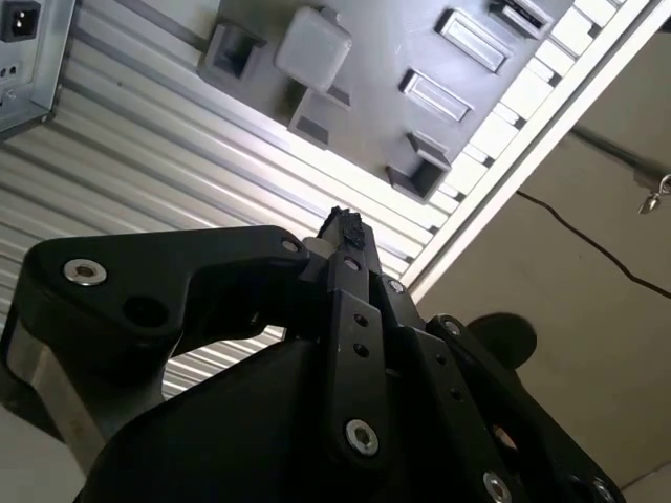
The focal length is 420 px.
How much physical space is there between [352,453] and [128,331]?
0.125 ft

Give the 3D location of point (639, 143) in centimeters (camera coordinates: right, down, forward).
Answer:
(86.0, -30.4, 115.9)

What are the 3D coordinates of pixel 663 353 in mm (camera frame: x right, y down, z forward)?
(1334, 418, 1664)

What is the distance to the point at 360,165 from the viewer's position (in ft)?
1.17

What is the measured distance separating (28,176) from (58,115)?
0.07m

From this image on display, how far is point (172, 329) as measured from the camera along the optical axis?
0.222ft

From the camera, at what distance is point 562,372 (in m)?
1.71

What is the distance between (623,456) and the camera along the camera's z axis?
2063mm

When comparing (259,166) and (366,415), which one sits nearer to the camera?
(366,415)

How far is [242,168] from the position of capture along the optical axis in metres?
0.36

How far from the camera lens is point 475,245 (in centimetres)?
134.0

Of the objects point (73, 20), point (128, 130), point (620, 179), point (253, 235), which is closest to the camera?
point (253, 235)

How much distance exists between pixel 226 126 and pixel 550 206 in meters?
1.20

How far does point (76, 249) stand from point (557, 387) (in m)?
2.04

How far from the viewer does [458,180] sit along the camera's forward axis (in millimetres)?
373

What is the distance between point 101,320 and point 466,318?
5.110 ft

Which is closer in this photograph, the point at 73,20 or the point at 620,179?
the point at 73,20

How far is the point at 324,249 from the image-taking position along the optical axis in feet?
0.43

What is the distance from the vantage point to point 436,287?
1426 mm

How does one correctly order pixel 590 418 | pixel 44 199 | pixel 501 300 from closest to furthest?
pixel 44 199 → pixel 501 300 → pixel 590 418

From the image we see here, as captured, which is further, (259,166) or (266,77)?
(259,166)

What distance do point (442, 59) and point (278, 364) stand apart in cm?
29.9

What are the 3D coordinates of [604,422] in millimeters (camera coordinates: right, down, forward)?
(1257, 802, 1910)
